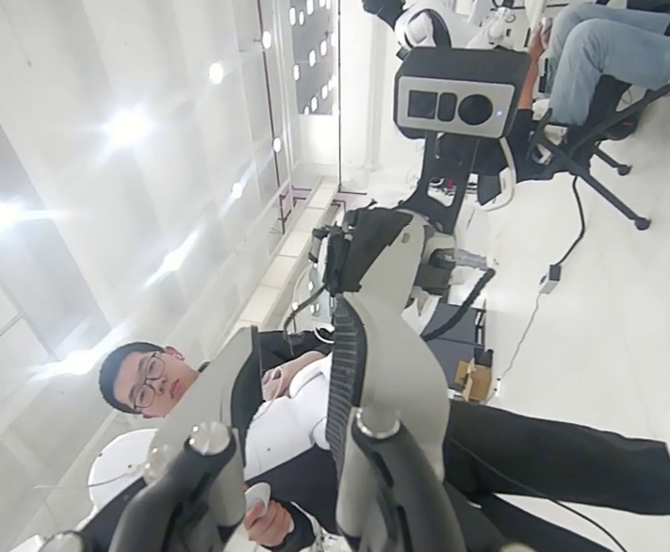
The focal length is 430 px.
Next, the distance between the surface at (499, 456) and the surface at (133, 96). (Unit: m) approximately 4.28 m
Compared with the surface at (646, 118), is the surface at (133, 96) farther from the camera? yep
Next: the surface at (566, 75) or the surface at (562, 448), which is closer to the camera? the surface at (562, 448)
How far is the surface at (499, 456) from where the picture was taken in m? approximately 0.81 m
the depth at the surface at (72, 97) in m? approximately 3.36 m
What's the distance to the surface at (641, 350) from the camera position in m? approximately 1.93 m
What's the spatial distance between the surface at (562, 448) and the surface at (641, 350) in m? approximately 1.42 m
